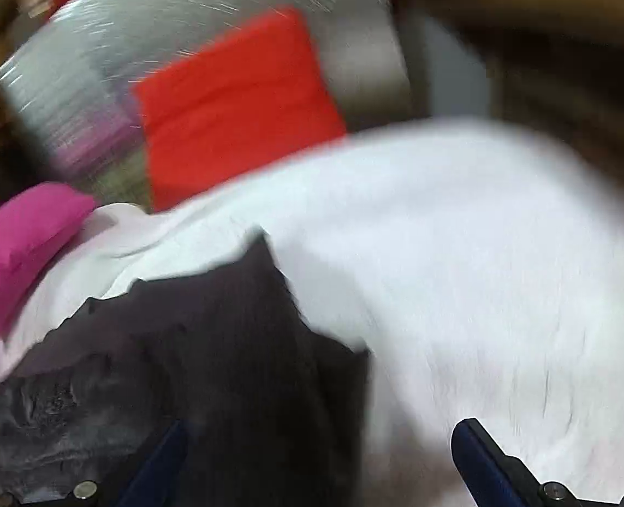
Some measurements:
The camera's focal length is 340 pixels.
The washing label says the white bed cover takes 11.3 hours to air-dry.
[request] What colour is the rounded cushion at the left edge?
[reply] Bright pink
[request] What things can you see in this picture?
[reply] A pile of dark cloth on a white-covered surface, a couple of brightly coloured cushions, and something shiny behind them.
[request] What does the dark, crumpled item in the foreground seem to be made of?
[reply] It seems to be made of soft fabric.
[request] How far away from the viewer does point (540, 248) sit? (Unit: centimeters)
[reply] About 21.6cm
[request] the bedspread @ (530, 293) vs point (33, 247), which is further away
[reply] Point (33, 247)
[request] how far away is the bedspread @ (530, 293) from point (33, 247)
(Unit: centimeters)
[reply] About 55.5cm
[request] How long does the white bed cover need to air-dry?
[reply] 11.3 hours
